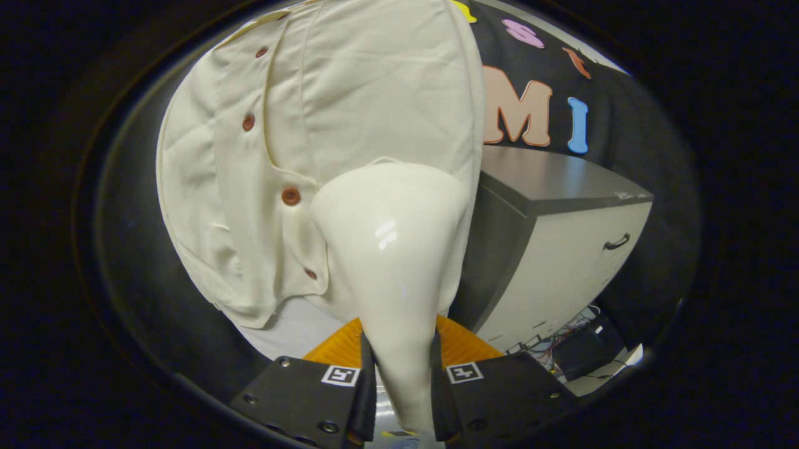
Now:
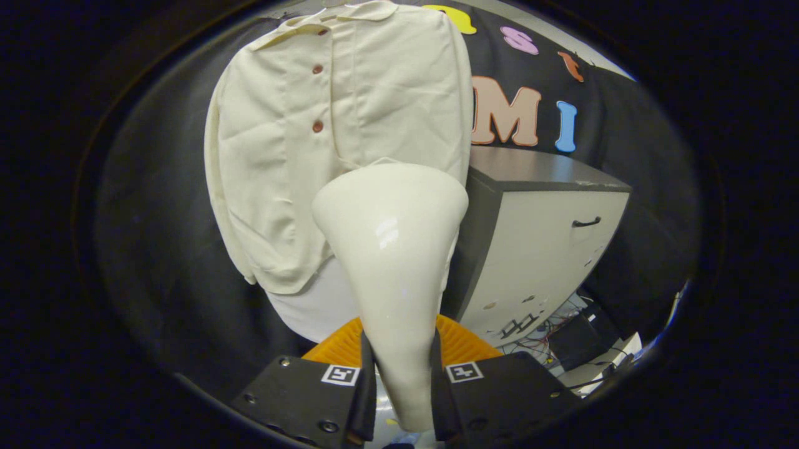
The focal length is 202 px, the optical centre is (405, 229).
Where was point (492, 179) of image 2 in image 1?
[523, 197]
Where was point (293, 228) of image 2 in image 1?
[238, 261]
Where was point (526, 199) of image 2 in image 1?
[563, 219]
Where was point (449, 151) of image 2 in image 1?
[452, 147]
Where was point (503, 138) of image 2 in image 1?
[513, 137]
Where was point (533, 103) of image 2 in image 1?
[544, 99]
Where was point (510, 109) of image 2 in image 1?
[520, 104]
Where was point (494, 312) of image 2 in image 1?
[498, 342]
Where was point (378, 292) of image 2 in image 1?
moved
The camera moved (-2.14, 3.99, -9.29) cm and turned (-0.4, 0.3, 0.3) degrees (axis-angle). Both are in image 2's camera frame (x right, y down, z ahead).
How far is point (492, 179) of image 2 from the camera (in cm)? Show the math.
Match in image 1: (523, 197)
Lens distortion: too large to triangulate
Depth ≈ 22.3 cm
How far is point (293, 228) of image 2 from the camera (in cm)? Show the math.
Match in image 1: (238, 261)
Lens distortion: too large to triangulate
Depth ≈ 24.3 cm
